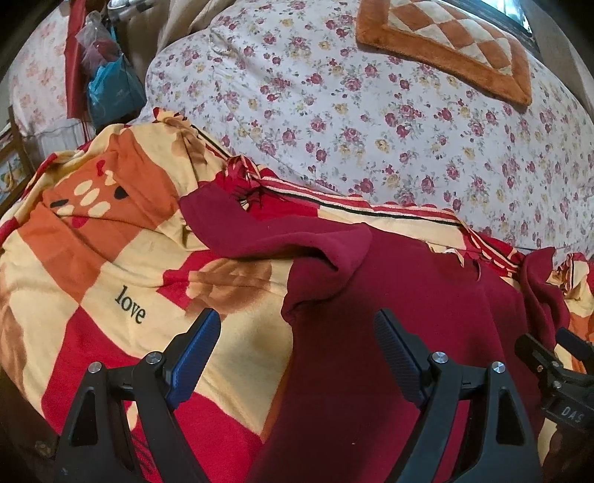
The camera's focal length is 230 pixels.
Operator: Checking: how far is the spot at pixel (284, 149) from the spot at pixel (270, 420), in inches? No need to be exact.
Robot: It comes to 16 inches.
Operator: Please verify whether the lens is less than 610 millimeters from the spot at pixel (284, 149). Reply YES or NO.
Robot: YES
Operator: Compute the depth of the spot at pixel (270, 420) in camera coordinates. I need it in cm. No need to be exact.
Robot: About 14 centimeters.
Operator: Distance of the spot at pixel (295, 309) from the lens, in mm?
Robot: The camera is 207 millimeters from the spot at pixel (295, 309).
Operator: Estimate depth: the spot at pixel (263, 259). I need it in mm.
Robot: Its depth is about 269 millimeters.
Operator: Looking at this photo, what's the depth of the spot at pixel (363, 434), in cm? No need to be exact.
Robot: Approximately 13 centimeters.
